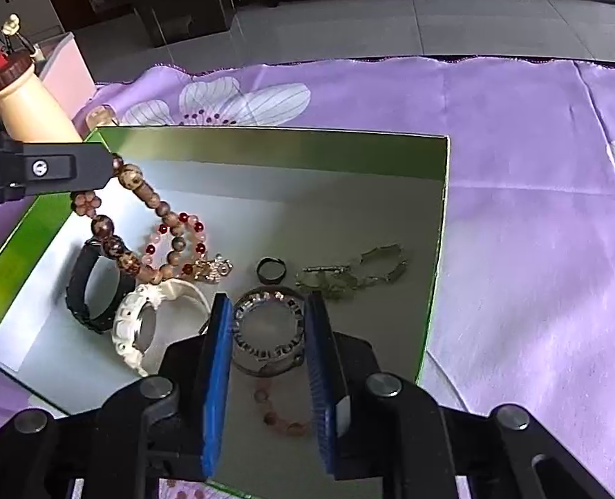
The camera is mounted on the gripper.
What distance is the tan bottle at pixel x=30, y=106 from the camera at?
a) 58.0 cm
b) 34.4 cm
b)
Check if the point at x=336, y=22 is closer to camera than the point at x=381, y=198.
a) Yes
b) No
b)
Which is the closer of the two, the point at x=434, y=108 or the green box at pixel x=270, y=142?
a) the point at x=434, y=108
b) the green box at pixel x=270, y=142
b)
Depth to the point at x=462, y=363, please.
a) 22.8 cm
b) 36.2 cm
a)
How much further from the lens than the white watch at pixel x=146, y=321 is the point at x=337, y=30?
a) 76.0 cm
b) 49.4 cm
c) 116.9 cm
c)
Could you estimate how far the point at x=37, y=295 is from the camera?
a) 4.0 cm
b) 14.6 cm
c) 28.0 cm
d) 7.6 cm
c)
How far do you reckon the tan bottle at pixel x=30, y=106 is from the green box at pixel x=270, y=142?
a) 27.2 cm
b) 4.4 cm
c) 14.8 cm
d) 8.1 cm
a)
